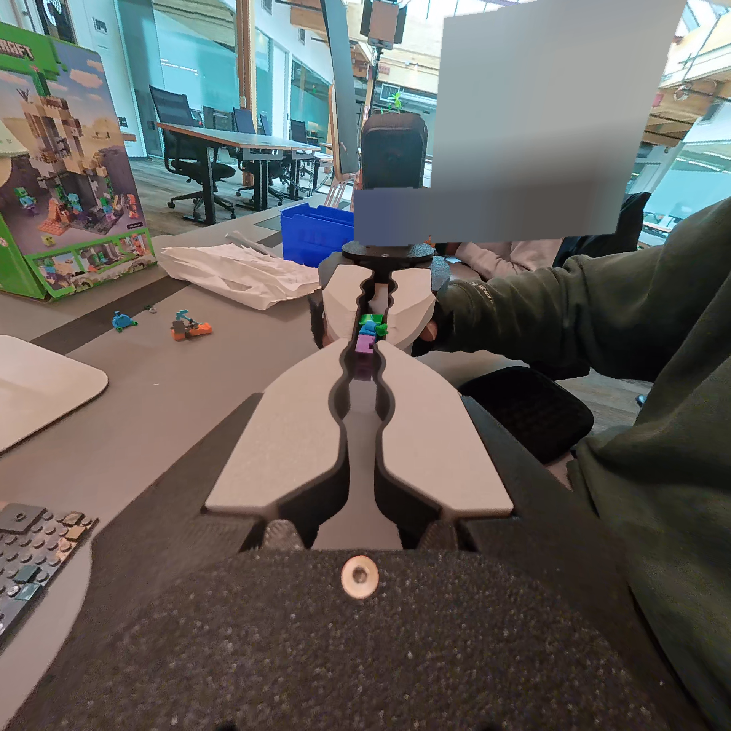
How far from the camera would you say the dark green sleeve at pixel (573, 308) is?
~13.1 in.

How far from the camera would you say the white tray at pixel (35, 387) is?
~11.0 in.

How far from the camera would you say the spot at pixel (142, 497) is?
~2.5 in.

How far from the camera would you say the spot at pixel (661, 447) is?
~9.0 in.

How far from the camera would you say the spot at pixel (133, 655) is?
~1.6 in.

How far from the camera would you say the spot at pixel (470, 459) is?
~2.9 in.

